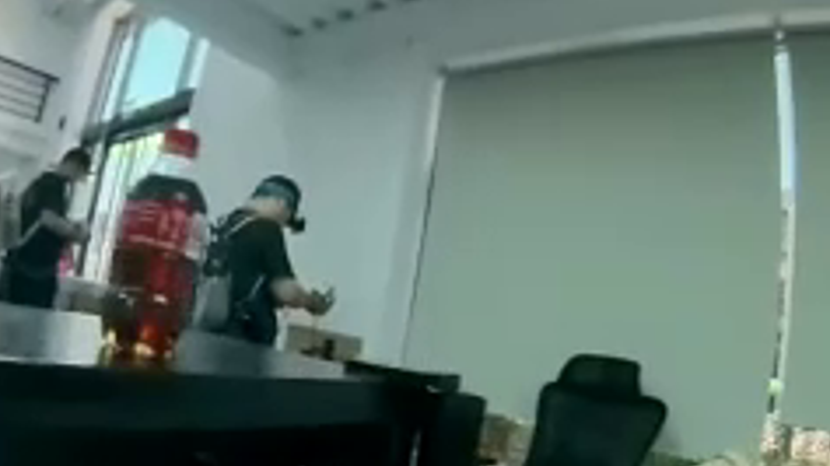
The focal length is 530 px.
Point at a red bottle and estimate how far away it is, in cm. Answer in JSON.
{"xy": [166, 215], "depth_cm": 34.7}
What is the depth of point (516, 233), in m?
2.525
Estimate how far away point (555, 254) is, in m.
2.387
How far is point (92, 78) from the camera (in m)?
5.573
